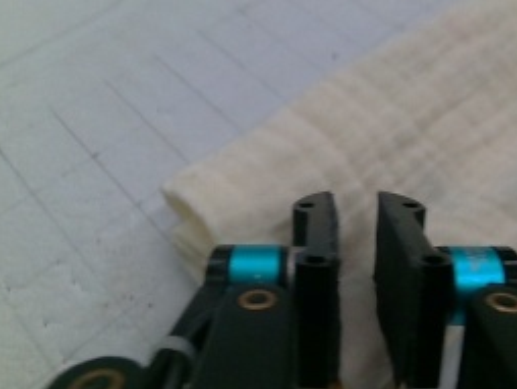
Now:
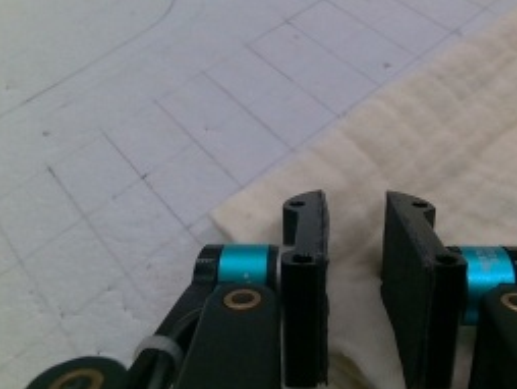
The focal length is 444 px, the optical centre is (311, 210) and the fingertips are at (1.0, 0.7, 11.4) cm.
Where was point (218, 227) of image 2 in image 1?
[172, 205]
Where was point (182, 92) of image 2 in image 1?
[134, 75]
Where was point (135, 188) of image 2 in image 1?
[85, 166]
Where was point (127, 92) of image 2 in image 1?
[78, 74]
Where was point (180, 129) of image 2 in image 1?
[132, 110]
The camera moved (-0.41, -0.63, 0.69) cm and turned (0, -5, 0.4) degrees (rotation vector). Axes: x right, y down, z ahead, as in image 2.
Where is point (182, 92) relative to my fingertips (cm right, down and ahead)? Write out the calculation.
Match in image 1: (134, 75)
Lens distortion: small
With the camera's turn undone = (134, 75) rotated by (0, 5, -0.4) degrees = (177, 80)
Parallax in y = 80 - 92 = -12 px
Pixels from centre = 80 - 210 = -130 px
Depth = (focal length * move down - pixels from centre * move ahead) / parallax = (444 * (-0.63) - (-130) * 0.69) / (-12) = (-279.72 - (-89.7)) / (-12) = -190.02 / (-12) = 15.8 cm
Right of the camera = (x - centre x) * depth / focal length = (182 - 311) * 15.8 / 444 = -4.6 cm
Down from the camera = (y - centre y) * depth / focal length = (92 - 210) * 15.8 / 444 = -4.2 cm
From the fingertips = (right, down, depth) - fingertips = (-4.6, -4.2, 15.8) - (1.0, 0.7, 11.4) = (-5.6, -4.9, 4.4) cm
Between the fingers? no
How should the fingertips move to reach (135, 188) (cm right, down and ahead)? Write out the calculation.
Match in image 1: (85, 166)
Lens distortion: small
With the camera's turn undone = (85, 166) rotated by (0, 5, -0.4) degrees = (132, 169)
Parallax in y = 169 - 188 = -19 px
Pixels from centre = 169 - 210 = -41 px
Depth = (focal length * move down - pixels from centre * move ahead) / parallax = (444 * (-0.63) - (-41) * 0.69) / (-19) = (-279.72 - (-28.29)) / (-19) = -251.43 / (-19) = 13.2 cm
Right of the camera = (x - centre x) * depth / focal length = (135 - 311) * 13.2 / 444 = -5.2 cm
Down from the camera = (y - centre y) * depth / focal length = (188 - 210) * 13.2 / 444 = -0.7 cm
From the fingertips = (right, down, depth) - fingertips = (-5.2, -0.7, 13.2) - (1.0, 0.7, 11.4) = (-6.2, -1.4, 1.8) cm
Between the fingers? no
